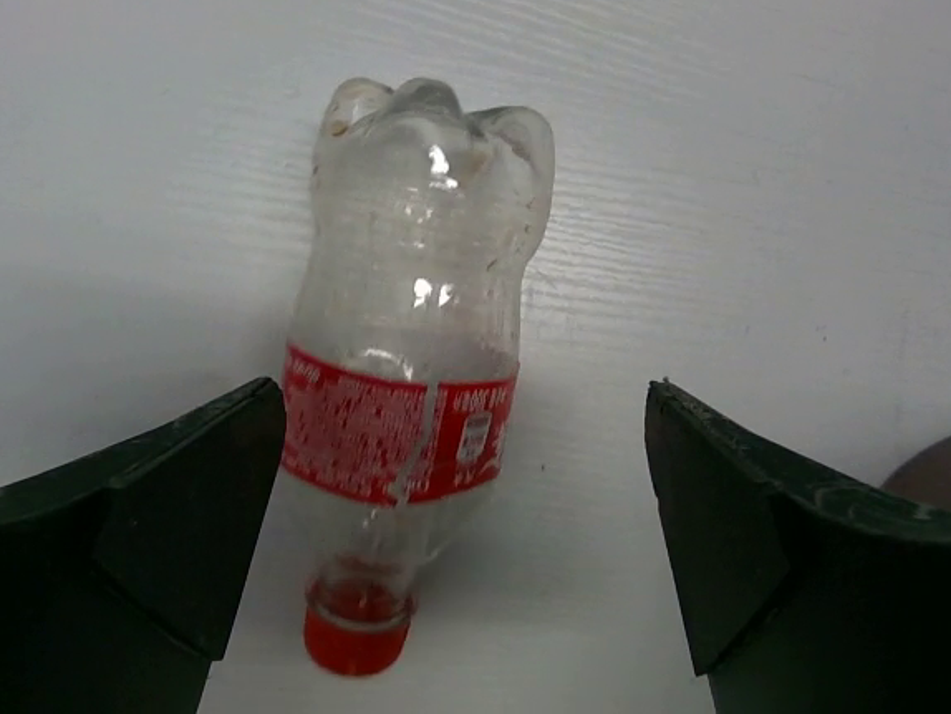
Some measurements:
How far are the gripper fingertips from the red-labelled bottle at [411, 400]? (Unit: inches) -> 0.5 in
